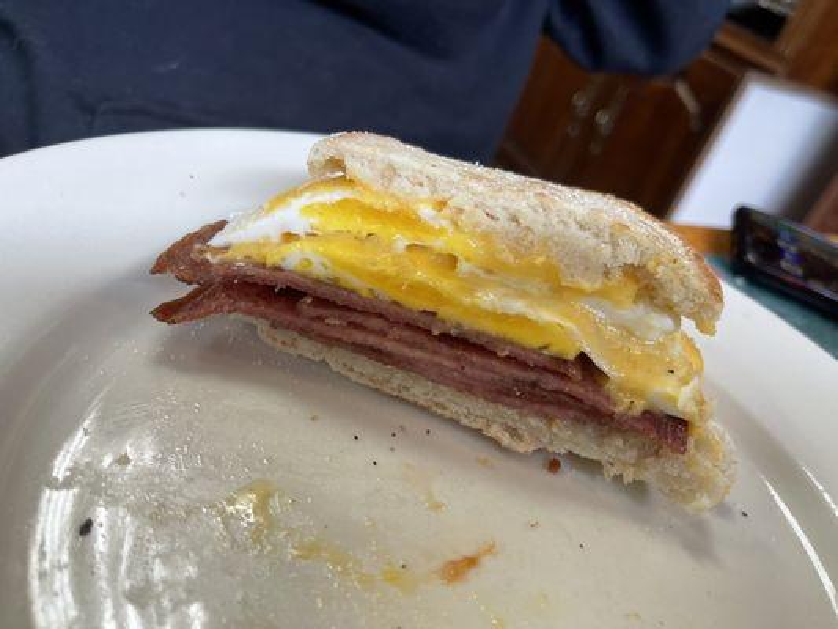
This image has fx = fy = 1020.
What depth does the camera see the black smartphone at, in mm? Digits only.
375
